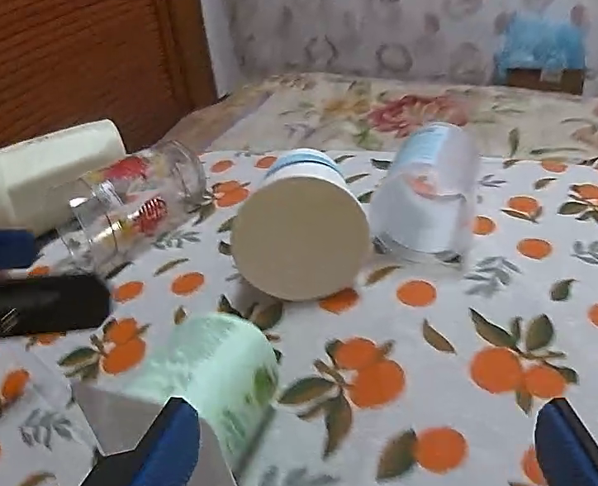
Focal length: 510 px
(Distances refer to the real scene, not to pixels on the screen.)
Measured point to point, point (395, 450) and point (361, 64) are 217.6 cm apart.
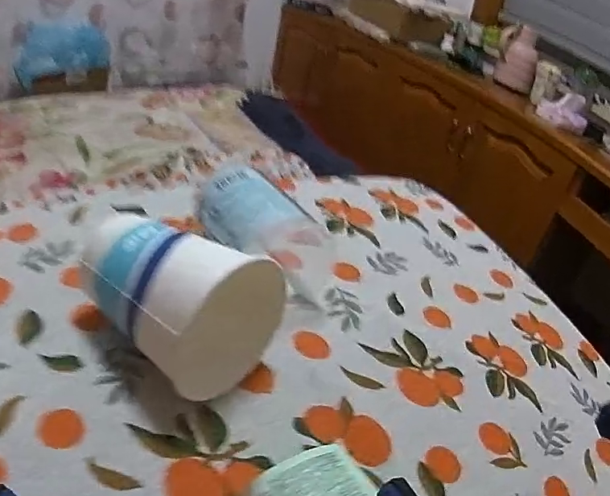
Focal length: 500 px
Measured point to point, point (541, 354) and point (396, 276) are 12.1 cm apart.
